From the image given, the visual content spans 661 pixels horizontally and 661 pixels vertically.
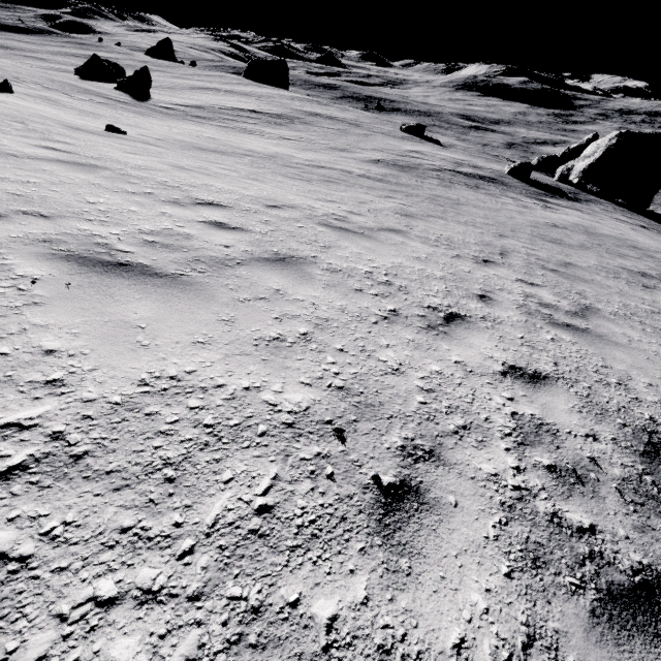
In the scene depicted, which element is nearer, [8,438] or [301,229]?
[8,438]

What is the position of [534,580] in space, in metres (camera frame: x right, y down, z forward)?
(0.95, 1.17, 1.54)

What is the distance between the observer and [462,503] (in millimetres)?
1803

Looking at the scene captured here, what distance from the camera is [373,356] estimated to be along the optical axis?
2861mm

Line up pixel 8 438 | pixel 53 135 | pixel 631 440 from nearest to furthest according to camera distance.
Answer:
pixel 8 438 → pixel 631 440 → pixel 53 135

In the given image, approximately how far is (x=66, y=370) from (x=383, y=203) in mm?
10112

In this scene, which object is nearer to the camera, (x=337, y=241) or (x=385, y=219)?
(x=337, y=241)

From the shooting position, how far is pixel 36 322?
6.51ft

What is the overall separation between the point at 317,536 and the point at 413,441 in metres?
0.92

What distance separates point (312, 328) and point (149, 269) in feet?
5.15

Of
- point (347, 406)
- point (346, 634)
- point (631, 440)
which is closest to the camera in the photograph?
point (346, 634)

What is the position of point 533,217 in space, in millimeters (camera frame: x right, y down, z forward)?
(9326, -5197, 15188)

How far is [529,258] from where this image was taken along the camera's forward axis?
8812mm

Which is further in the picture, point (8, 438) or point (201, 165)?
point (201, 165)

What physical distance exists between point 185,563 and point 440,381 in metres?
2.24

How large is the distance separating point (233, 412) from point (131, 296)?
138 cm

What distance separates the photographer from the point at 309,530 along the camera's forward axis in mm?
1426

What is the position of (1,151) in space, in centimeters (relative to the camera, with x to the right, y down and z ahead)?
(-484, -263, 486)

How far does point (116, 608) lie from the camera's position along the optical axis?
1037mm

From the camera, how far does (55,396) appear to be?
5.26 feet

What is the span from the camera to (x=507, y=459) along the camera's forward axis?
224 cm

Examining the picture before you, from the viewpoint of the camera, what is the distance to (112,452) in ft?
4.76

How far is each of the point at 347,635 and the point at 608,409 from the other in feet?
11.2
